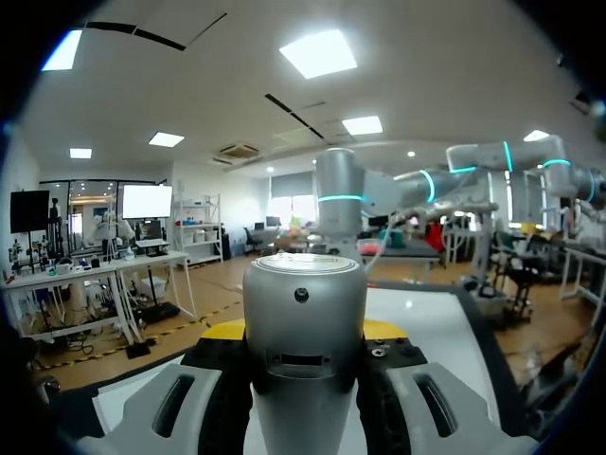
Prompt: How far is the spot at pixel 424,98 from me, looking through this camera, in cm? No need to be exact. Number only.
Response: 186

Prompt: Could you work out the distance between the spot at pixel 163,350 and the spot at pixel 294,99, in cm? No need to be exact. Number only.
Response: 315

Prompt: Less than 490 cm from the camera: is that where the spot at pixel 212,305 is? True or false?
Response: True.

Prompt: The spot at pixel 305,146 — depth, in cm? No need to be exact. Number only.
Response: 407

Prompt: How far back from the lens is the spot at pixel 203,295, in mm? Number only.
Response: 2546

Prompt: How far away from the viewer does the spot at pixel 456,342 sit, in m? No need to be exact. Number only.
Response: 0.32

